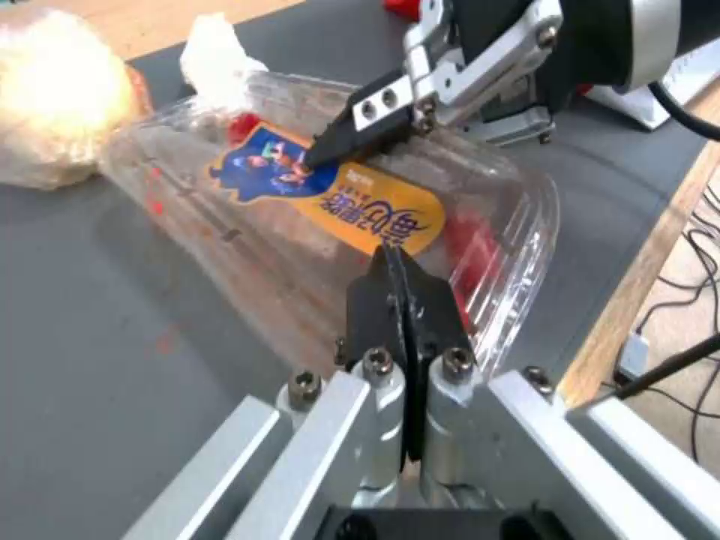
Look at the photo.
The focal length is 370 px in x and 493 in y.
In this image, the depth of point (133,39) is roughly 37.6 cm.
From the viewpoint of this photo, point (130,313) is 16.6 cm away.
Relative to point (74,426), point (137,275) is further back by 4.3 cm.
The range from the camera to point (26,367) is 15.0 cm.
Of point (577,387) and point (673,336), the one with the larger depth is point (673,336).
